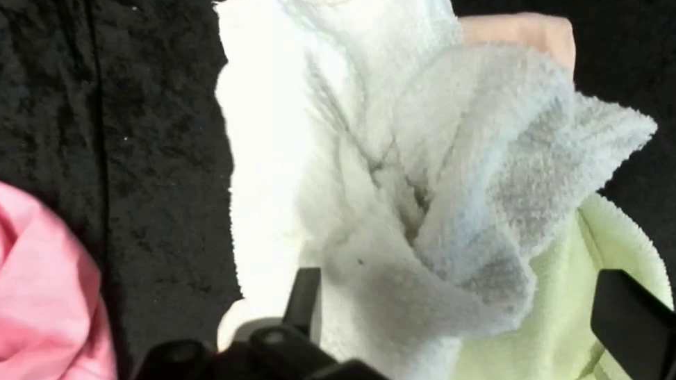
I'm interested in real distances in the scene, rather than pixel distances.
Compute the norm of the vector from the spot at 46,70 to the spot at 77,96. Around 2.2cm, point to point.
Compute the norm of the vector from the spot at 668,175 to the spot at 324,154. Around 25.2cm, point to point.
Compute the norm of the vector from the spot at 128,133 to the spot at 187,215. Around 6.1cm, point to point.
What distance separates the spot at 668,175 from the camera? I'd say 31.1cm.
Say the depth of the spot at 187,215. It's roughly 33.1cm from the lens.
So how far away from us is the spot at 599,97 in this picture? I'd say 30.4cm.
